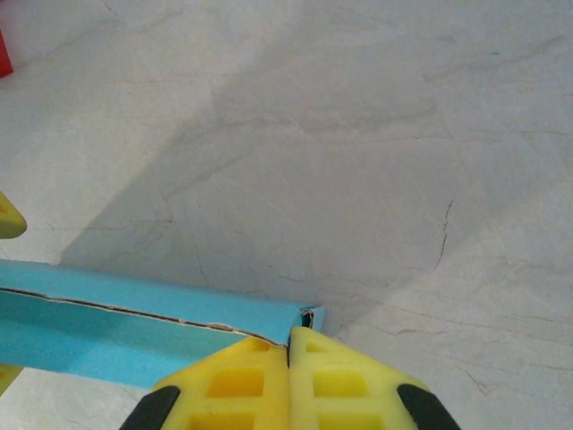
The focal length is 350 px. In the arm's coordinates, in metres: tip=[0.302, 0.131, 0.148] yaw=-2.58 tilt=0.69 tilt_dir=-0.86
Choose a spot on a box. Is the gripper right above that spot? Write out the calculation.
Box: pixel (92, 324)
Spot straight below the gripper: (313, 318)
Offset right in the image: about -0.058 m
Offset up in the image: about 0.006 m
Image right, in the arm's axes = (cos(yaw), sin(yaw)) = (cos(-2.58), sin(-2.58)) = (-0.846, -0.533)
Image up, in the arm's axes = (-sin(yaw), cos(yaw)) = (0.533, -0.846)
Move = offset right * image right + offset up * image up = -0.058 * (-0.846, -0.533) + 0.006 * (0.533, -0.846) = (0.052, 0.026) m
Goal = tip + move = (0.302, 0.131) + (0.052, 0.026) = (0.354, 0.157) m
Length of the move = sqrt(0.052^2 + 0.026^2) = 0.058 m
Lined up (within 0.02 m)? 0.058 >= 0.02, so no
